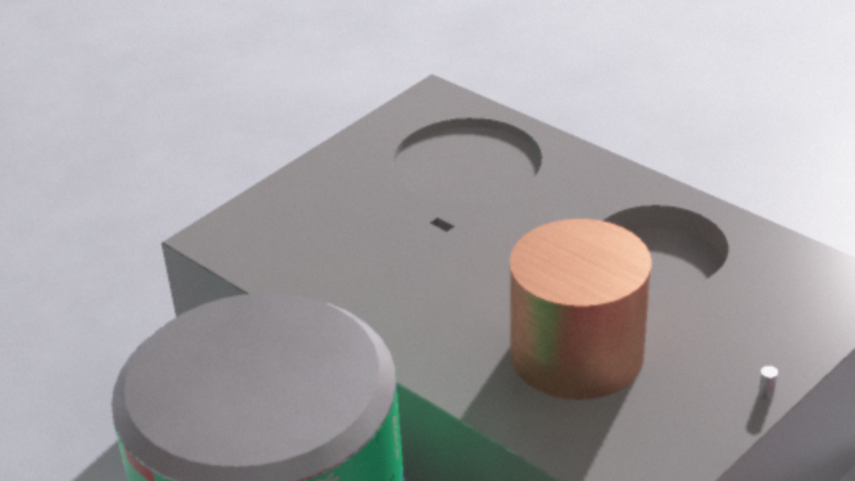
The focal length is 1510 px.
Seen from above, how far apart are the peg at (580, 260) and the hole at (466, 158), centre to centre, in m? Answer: 0.111m
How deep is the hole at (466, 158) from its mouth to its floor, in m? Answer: 0.004m
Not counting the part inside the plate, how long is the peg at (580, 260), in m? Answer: 0.036m
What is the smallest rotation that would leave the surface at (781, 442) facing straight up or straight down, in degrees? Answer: 90 degrees
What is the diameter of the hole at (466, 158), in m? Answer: 0.053m
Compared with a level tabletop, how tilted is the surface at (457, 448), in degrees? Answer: 90 degrees
